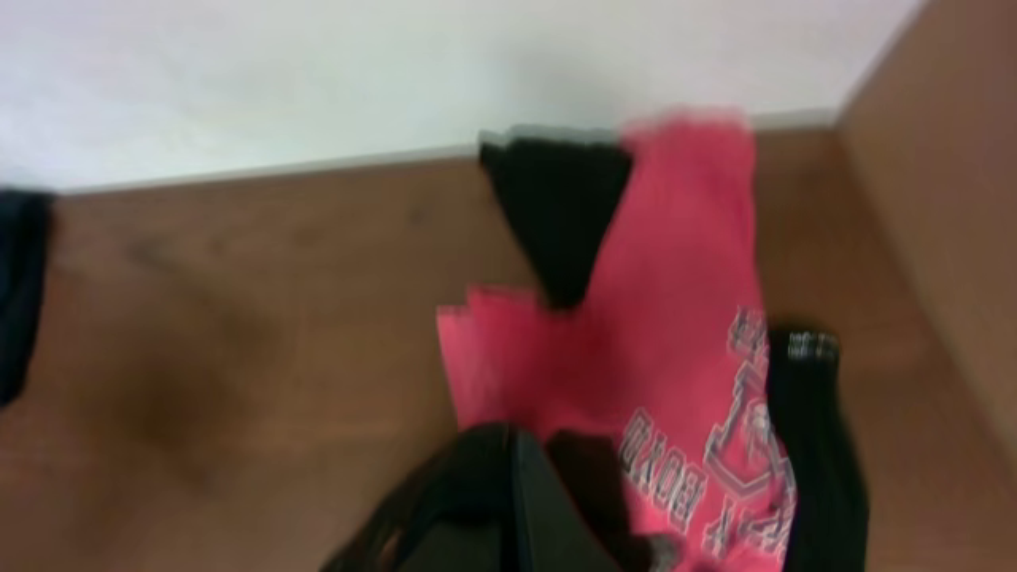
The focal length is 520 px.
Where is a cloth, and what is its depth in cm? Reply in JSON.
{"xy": [23, 205], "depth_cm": 61.3}
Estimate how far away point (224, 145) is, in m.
0.61
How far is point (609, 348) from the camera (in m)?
0.52
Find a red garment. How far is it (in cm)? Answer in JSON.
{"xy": [638, 367], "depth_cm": 50.8}
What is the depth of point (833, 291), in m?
0.56
